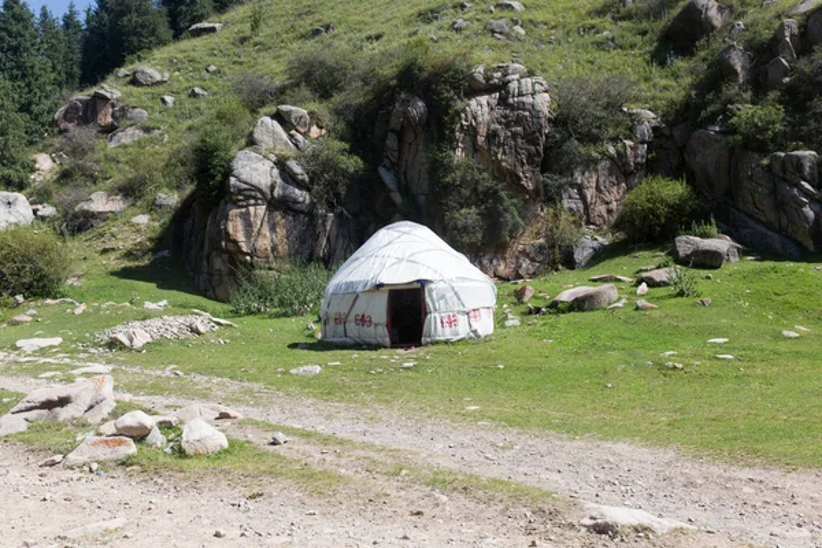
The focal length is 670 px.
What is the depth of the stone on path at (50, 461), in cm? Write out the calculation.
Edge pixels: (38, 465), (64, 457)
Real size ~ 29.7 cm
Size in the image = sqrt((64 - 38)**2 + (465 - 457)**2) = 27 px
Depth = focal length * real size / size in the image = 670 * 29.7 / 27 = 737.0 cm
